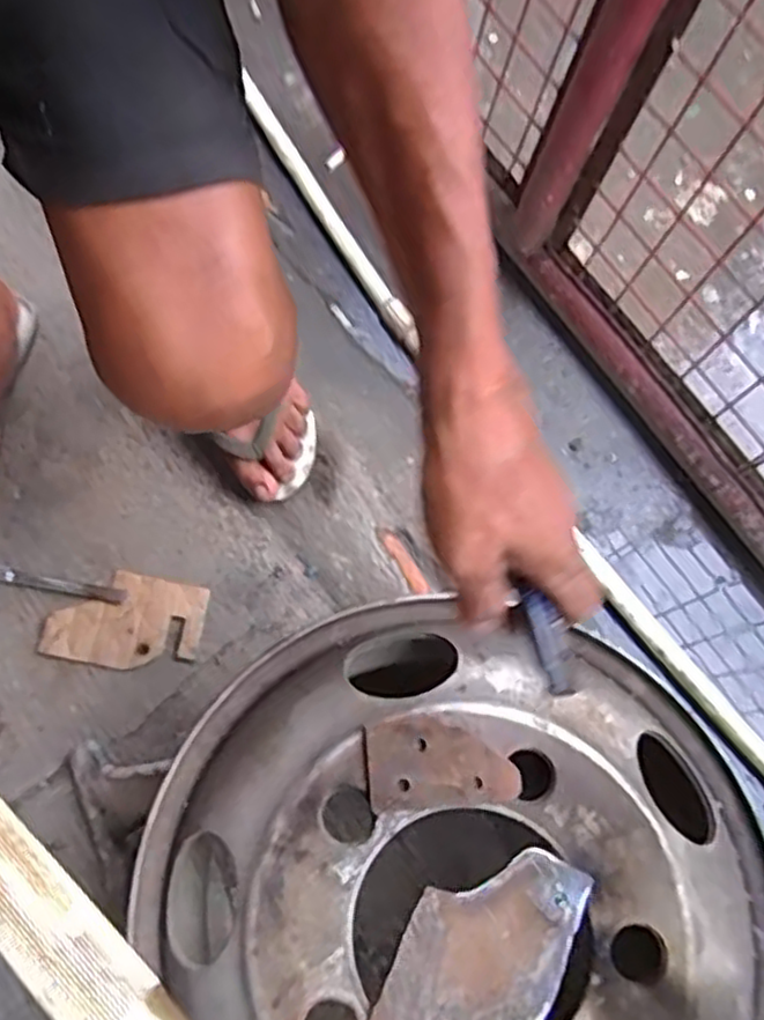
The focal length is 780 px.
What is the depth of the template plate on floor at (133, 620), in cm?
74.4
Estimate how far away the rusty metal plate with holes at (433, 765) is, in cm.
50.8
